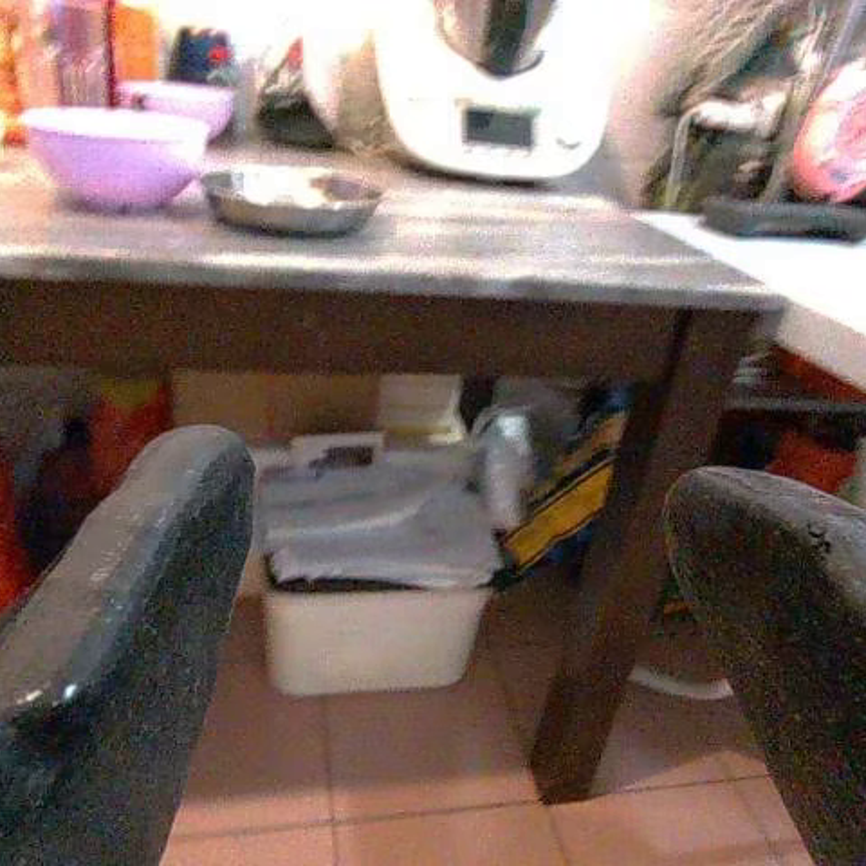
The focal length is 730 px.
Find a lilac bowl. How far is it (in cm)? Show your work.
Location: (136, 175)
Opposite edges: (32, 153), (200, 165)
Size in the image = √((200 − 32)² + (165 − 153)²) = 168 px
Physical size ≈ 12.6 cm
Depth = focal length × physical size ÷ size in the image = 730 × 12.6 ÷ 168 = 54.8 cm
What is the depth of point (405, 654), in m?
1.086
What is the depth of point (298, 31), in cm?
100.4
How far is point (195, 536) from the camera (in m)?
0.078
